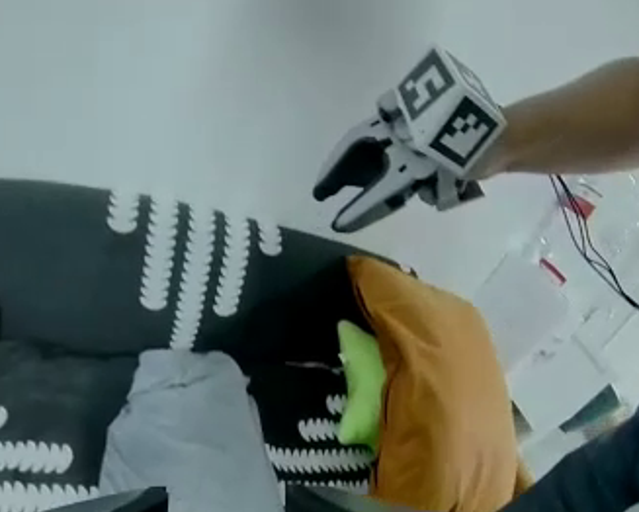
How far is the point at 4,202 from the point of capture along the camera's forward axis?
0.973ft

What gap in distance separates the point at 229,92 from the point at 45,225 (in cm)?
35.6

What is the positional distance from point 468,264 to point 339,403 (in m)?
0.642

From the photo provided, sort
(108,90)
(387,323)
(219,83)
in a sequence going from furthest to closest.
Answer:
(387,323) → (219,83) → (108,90)

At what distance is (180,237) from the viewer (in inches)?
18.27

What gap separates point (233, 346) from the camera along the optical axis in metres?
0.568

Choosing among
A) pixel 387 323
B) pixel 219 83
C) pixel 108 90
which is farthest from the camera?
pixel 387 323

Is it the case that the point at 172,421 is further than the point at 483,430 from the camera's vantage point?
No

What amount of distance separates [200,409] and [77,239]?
354mm

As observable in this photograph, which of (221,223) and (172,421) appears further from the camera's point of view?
(221,223)

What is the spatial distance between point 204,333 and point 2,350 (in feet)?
1.239

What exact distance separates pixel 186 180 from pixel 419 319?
0.471 metres

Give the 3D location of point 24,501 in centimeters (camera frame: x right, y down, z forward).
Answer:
(-34.8, 28.7, 15.5)

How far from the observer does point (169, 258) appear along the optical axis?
0.456 m

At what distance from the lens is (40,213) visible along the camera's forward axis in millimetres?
330

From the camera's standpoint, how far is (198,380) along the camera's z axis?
18.25 inches

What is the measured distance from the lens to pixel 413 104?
27.5cm

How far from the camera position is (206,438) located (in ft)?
1.256

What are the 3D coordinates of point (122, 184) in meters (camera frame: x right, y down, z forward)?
(-0.314, -0.138, 0.432)

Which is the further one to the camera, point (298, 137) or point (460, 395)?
point (298, 137)

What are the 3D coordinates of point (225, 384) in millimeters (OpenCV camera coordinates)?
(-165, 232, 486)

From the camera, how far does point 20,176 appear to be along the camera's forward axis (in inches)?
13.01

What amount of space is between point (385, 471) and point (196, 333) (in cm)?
40.8
